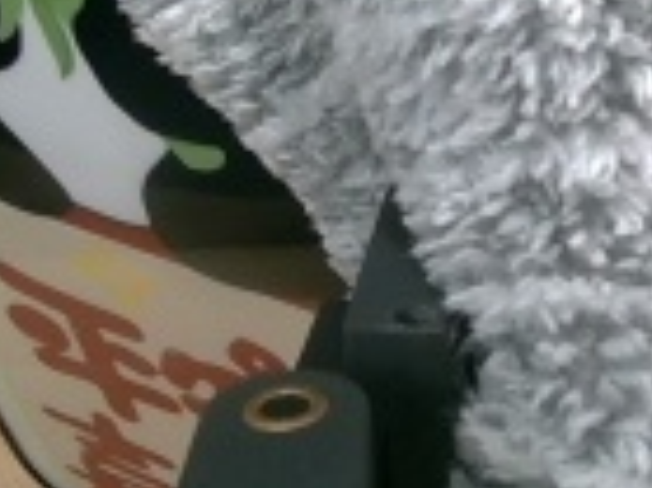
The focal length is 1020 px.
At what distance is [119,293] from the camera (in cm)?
22.6

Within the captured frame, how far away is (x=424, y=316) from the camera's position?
8.0 centimetres

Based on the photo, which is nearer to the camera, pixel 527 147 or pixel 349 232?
pixel 527 147

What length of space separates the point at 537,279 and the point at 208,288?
13.6 centimetres

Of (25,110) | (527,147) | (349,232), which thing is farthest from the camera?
(25,110)

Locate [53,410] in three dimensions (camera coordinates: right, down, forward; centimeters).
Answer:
(-7.0, 4.4, 29.2)

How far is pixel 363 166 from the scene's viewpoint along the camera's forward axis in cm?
10.5

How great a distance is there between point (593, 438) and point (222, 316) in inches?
5.61

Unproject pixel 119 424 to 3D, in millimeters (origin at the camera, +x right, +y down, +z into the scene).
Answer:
(-51, 46, 277)

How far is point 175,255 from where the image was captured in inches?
8.02

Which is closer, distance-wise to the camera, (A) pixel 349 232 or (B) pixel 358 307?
(B) pixel 358 307

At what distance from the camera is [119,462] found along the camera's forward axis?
0.29 metres

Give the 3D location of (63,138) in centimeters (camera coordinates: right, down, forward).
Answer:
(-4.6, -1.9, 19.6)

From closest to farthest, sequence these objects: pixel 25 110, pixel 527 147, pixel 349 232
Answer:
pixel 527 147 → pixel 349 232 → pixel 25 110

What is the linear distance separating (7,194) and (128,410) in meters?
0.07

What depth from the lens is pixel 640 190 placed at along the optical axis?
7.3cm

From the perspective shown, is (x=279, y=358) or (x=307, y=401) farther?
(x=279, y=358)

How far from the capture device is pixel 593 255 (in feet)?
0.24

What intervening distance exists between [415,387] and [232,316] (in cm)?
13.4

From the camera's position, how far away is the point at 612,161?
0.07 metres

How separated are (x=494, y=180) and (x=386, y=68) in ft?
0.04

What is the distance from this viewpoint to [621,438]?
0.07m

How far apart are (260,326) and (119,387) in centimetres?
6.6
